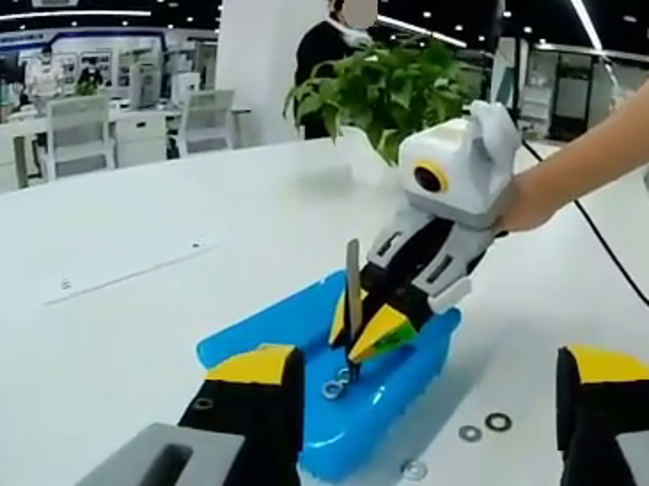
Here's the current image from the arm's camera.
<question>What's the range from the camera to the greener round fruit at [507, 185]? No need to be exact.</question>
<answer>No greener round fruit in this image</answer>
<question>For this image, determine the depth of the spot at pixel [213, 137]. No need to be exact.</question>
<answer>About 2.8 meters</answer>
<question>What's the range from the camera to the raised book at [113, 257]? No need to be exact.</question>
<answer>No raised book visible</answer>
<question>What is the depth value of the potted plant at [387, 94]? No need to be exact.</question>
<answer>About 0.7 meters</answer>
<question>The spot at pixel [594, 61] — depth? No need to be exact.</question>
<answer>About 3.8 meters</answer>
